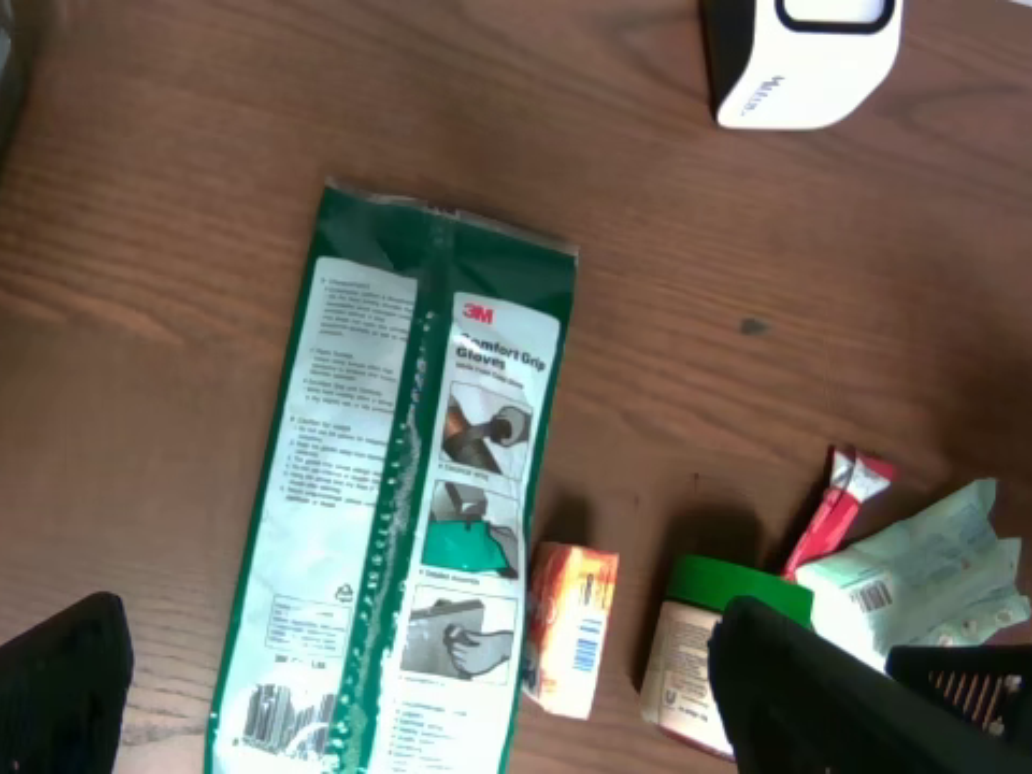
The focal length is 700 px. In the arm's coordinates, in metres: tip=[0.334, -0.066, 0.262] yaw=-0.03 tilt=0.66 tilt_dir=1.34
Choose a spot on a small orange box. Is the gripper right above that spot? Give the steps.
Small orange box: at (575, 570)
Where the gripper would land: (334, 555)
Offset right in the picture ≈ 0.110 m
Offset up in the picture ≈ -0.006 m
Picture right, in the arm's axes = (cos(yaw), sin(yaw)) = (cos(-0.03), sin(-0.03)) = (1.000, -0.030)
Picture up, in the arm's axes = (-sin(yaw), cos(yaw)) = (0.030, 1.000)
Move = offset right * picture right + offset up * picture up = 0.110 * (1.000, -0.030) + (-0.006) * (0.030, 1.000) = (0.110, -0.009) m
Target = tip + move = (0.334, -0.066) + (0.110, -0.009) = (0.444, -0.075) m
Distance to move = sqrt(0.110^2 + (-0.009)^2) = 0.110 m
Lined up (within 0.02 m)? 0.110 >= 0.02, so no
